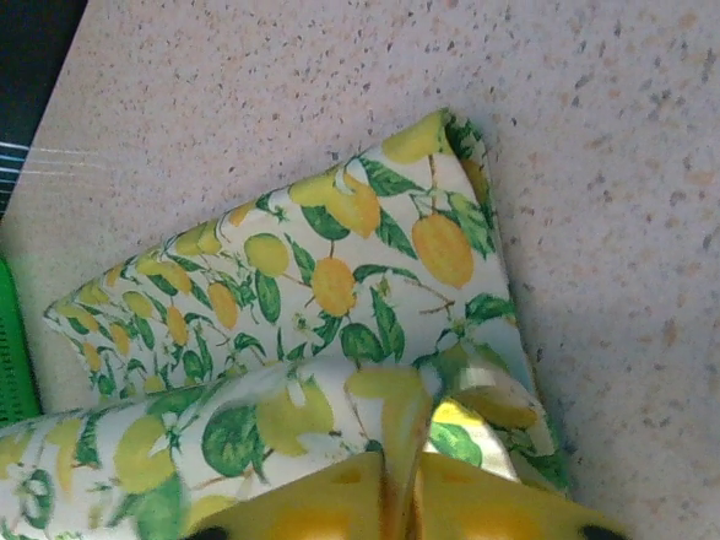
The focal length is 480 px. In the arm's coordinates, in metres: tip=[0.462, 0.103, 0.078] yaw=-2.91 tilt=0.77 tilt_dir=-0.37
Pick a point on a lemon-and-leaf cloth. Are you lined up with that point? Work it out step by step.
Lemon-and-leaf cloth: pixel (366, 263)
Going straight down, the gripper lands at: (505, 421)
Gap right in the image ≈ -0.059 m
Gap up in the image ≈ 0.044 m
Image right, in the arm's axes = (cos(yaw), sin(yaw)) = (cos(-2.91), sin(-2.91)) = (-0.973, -0.230)
Image up, in the arm's axes = (-sin(yaw), cos(yaw)) = (0.230, -0.973)
Move = gap right · image right + gap up · image up = -0.059 · (-0.973, -0.230) + 0.044 · (0.230, -0.973) = (0.068, -0.029) m
Target = tip + move = (0.462, 0.103) + (0.068, -0.029) = (0.530, 0.074) m
Distance to move = √(0.068² + (-0.029)²) = 0.074 m
Lined up (within 0.02 m)? 0.074 ≥ 0.02, so no
